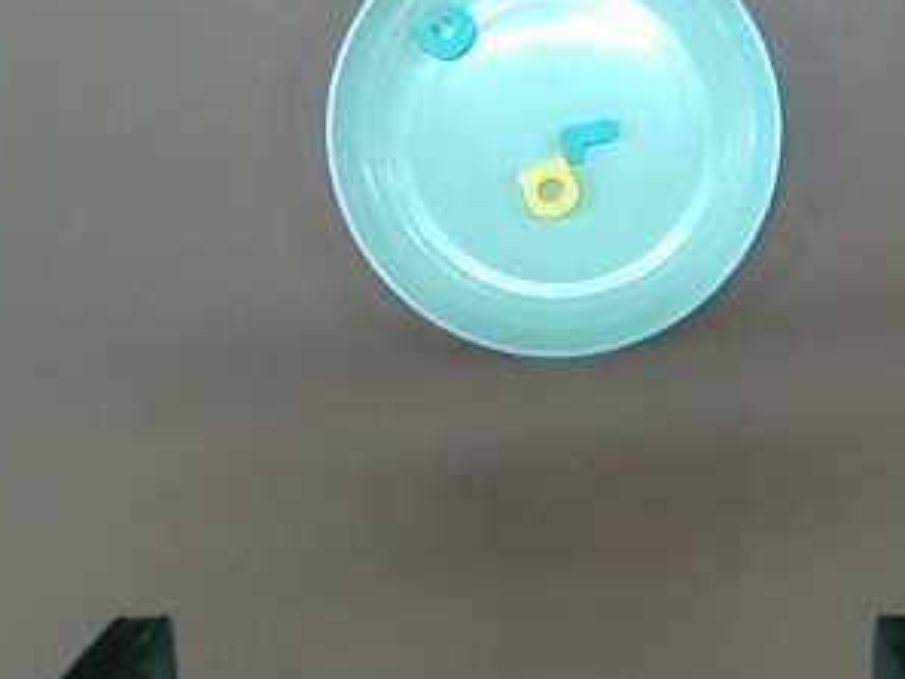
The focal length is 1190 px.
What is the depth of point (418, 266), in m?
0.528
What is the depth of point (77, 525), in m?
0.558
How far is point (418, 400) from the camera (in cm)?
55.0
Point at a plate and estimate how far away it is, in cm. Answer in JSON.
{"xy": [543, 28], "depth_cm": 52.9}
